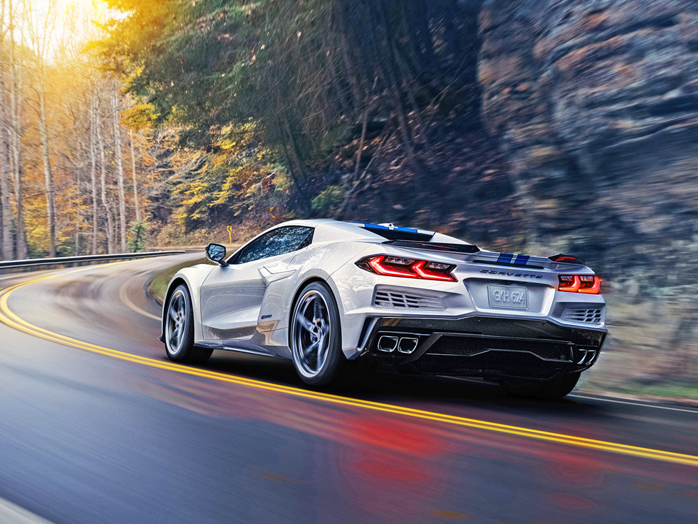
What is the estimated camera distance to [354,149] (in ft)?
60.2

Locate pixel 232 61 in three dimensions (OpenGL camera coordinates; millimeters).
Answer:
(-2744, 4740, -17974)

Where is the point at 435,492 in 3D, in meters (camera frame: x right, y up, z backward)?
(0.36, -0.96, -3.14)

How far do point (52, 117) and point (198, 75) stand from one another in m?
35.8

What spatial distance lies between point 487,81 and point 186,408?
10.7 meters

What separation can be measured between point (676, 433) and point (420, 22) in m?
12.9

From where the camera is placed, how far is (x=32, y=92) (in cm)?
4678

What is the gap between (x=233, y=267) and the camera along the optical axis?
7.10m

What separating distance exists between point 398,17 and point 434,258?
451 inches

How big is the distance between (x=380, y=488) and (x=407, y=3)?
44.8 ft

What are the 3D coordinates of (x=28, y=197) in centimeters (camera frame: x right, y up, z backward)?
(-2161, 435, -5147)

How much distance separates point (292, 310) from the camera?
592 cm

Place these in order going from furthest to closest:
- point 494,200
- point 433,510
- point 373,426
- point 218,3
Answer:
point 218,3 → point 494,200 → point 373,426 → point 433,510

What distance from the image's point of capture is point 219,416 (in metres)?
4.71

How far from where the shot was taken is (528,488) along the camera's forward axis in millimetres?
3225

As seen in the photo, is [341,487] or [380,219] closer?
[341,487]

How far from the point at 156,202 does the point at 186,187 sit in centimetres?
412

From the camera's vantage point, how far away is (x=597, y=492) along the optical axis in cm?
320

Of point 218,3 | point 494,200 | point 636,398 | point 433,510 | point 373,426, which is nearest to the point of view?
point 433,510

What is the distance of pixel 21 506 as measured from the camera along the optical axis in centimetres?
292

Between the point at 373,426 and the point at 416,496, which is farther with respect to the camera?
the point at 373,426

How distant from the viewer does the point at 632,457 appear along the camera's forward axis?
3874 mm
